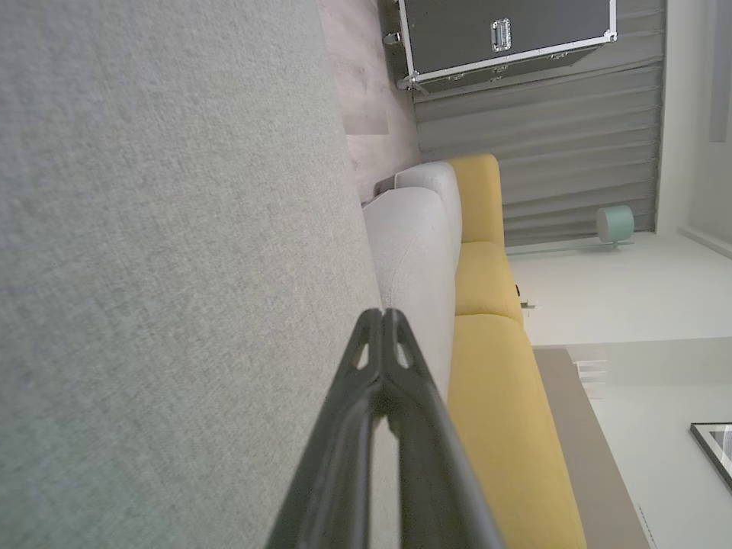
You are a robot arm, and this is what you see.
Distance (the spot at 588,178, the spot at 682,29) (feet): 4.1
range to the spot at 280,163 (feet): 0.7
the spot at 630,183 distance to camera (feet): 10.6
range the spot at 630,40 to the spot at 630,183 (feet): 3.7
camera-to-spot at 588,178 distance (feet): 10.8
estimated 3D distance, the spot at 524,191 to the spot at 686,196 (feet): 4.5
